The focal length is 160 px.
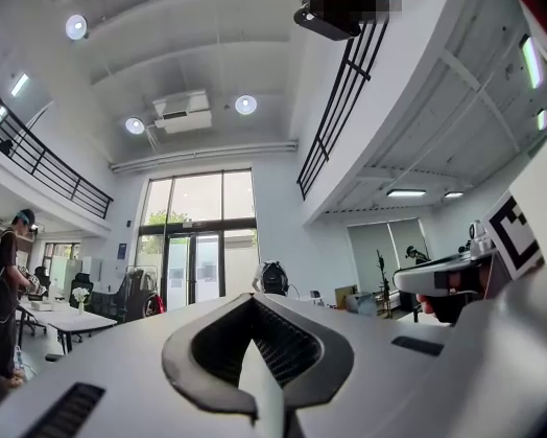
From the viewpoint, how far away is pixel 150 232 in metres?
3.829

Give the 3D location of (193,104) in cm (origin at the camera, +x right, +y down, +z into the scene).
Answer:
(-200.0, -304.7, 322.2)

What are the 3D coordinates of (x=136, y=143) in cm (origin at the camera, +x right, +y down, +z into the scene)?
(-508.9, -288.5, 424.0)

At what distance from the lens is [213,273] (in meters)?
3.806

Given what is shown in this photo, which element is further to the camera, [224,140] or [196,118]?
[224,140]

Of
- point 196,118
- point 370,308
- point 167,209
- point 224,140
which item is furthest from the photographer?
point 224,140

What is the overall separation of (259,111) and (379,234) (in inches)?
213.89

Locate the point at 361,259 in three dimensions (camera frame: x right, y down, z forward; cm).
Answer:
(250.4, 114.1, 420.8)

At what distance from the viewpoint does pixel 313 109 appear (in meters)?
3.372

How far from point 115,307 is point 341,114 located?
662.4 centimetres

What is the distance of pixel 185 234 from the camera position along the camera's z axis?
401.3cm

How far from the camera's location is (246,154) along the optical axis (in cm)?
482.9

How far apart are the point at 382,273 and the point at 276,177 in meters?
3.928

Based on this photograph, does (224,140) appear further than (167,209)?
Yes

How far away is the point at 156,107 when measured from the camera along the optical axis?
114.57 inches

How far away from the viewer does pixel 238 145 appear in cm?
447.9

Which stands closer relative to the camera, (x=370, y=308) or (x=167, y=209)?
(x=370, y=308)

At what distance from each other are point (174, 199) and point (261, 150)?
3.183m

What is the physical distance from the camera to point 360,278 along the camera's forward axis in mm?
4015

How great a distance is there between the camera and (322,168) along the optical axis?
3.238m

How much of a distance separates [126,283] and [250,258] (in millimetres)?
3396

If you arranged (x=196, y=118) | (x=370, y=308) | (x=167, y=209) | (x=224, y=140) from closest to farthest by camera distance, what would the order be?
(x=370, y=308)
(x=196, y=118)
(x=167, y=209)
(x=224, y=140)

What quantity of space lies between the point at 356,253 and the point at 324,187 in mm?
2421
